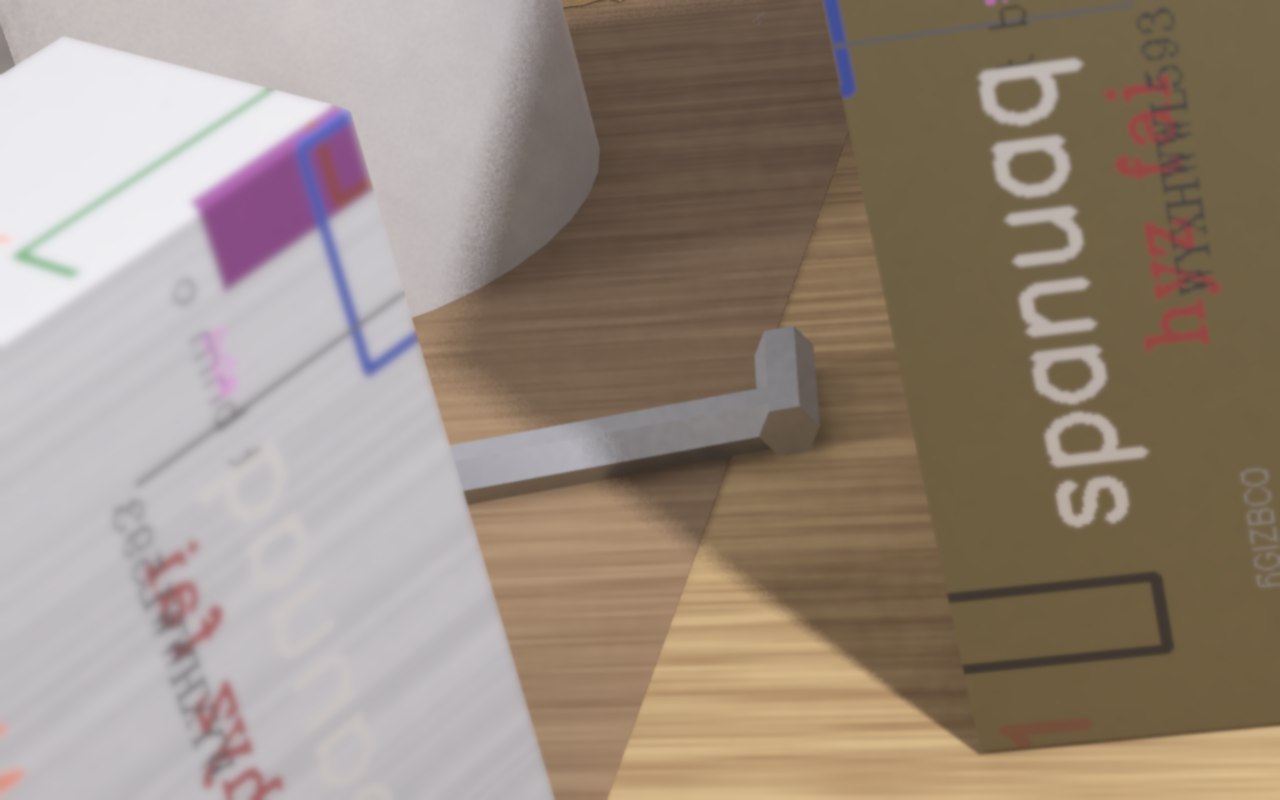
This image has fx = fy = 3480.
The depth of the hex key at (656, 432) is 50 cm.
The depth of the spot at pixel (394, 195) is 55 cm.
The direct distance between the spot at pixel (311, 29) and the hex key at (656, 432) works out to 9 cm.
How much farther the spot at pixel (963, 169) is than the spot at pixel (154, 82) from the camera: 12 cm.
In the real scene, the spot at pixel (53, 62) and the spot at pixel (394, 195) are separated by 27 cm, point to point.
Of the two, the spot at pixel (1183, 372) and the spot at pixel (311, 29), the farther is the spot at pixel (311, 29).
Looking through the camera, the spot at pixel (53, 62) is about 28 cm away.
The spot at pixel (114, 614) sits 26 cm from the camera.
